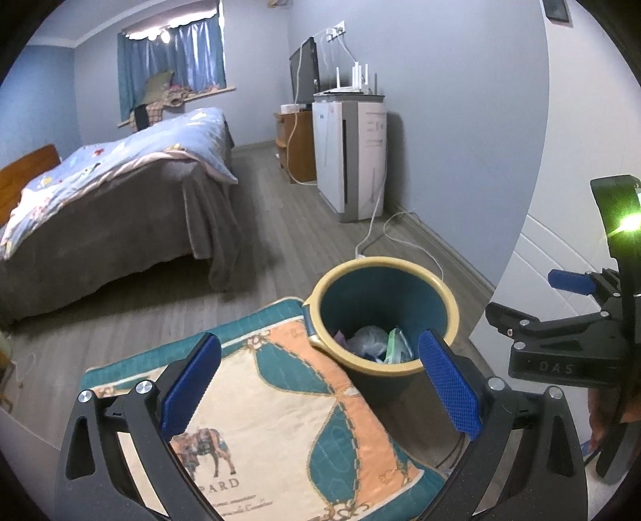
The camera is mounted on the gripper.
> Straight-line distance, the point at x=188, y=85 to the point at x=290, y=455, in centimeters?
About 397.1 centimeters apart.
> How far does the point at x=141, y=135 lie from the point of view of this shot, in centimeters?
Approximately 118.8 centimeters.
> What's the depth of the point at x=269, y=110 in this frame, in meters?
Somewhere near 2.651 meters.
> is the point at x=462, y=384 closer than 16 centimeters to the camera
Yes.
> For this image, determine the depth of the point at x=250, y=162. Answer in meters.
Close to 2.256 meters.
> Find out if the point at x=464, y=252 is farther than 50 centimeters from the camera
Yes.
